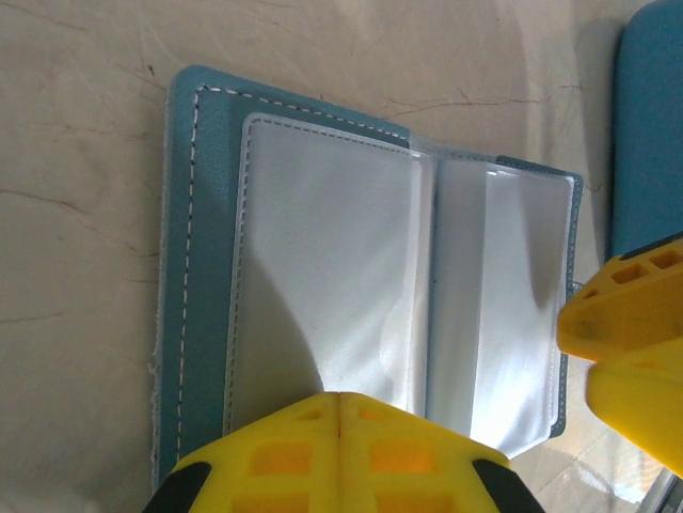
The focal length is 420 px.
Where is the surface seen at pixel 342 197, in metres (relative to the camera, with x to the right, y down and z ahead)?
(0.001, -0.013, 0.089)

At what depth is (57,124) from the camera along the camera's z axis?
62 mm

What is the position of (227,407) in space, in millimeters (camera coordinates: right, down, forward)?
(-20, 28, 78)

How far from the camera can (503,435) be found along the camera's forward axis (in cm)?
13.1

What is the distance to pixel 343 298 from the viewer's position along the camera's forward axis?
9.2cm

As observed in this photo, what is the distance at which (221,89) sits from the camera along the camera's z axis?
7.1 centimetres

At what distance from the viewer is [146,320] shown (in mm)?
72

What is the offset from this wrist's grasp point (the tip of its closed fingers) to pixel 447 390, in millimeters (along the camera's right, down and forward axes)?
(31, 3, 26)

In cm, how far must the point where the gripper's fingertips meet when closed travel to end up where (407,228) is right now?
4.8

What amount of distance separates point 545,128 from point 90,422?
181 millimetres

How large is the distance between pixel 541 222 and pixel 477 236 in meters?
0.03

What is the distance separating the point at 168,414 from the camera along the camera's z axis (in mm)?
73

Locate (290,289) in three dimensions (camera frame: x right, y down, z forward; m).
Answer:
(-0.009, 0.006, 0.083)

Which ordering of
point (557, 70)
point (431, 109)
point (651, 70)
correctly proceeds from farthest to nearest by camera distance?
point (651, 70), point (557, 70), point (431, 109)

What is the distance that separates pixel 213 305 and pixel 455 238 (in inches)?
2.74

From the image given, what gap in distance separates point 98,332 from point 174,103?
1.55 inches

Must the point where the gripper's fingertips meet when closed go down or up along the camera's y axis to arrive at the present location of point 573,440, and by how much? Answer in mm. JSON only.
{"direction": "down", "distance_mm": 60}

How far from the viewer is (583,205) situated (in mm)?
203

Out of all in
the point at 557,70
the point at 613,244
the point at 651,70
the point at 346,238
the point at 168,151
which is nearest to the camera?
the point at 168,151

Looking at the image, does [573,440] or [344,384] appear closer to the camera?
[344,384]

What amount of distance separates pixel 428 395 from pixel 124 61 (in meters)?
0.11

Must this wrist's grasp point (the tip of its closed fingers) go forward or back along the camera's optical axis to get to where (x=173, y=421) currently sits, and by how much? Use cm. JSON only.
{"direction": "back", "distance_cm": 1.9}

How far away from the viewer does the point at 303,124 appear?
0.08 m

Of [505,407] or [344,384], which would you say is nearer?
[344,384]

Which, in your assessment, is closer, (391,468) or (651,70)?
(391,468)

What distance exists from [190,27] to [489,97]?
103 mm

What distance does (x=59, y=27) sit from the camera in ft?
0.20
